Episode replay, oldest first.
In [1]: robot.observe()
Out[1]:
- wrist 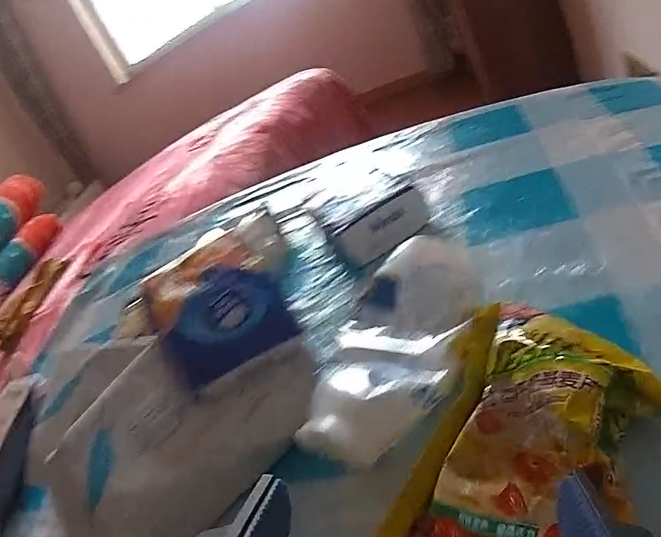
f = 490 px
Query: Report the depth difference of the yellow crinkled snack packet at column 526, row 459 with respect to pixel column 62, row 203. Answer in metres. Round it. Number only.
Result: -2.47
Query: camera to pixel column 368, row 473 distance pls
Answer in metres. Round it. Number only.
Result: 0.16
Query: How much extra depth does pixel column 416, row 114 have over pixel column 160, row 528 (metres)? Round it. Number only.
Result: 1.95
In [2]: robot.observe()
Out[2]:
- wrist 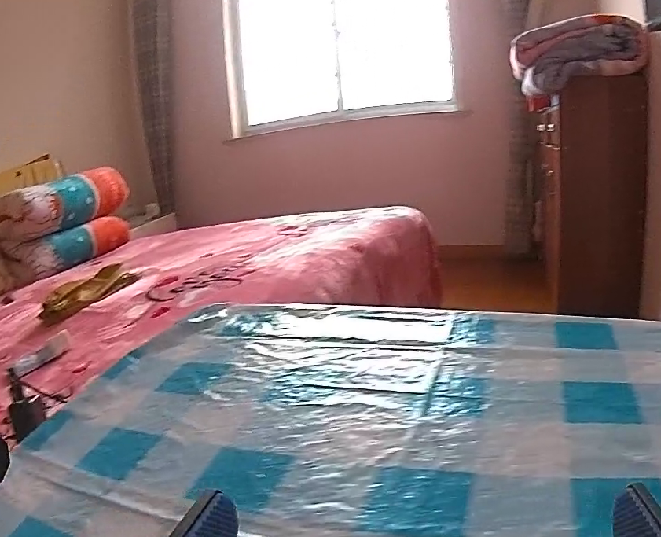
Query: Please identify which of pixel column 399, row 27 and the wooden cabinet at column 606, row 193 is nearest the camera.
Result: wooden cabinet at column 606, row 193
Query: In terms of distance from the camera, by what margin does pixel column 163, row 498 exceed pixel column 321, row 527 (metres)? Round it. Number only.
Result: 0.04
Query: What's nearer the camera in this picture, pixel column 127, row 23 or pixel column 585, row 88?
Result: pixel column 585, row 88
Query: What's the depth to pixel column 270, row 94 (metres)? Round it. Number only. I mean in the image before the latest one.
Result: 1.51
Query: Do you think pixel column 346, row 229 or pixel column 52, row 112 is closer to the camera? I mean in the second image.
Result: pixel column 346, row 229
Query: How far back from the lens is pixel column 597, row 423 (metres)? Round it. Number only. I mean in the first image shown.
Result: 0.11
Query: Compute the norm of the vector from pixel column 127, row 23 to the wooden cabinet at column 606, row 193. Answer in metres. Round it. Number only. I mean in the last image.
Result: 3.29
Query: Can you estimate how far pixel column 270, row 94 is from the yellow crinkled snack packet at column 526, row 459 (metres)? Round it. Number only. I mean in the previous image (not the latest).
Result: 1.55
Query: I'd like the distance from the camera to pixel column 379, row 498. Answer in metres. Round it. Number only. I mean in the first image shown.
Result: 0.15
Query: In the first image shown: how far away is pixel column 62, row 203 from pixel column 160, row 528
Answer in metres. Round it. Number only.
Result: 2.92
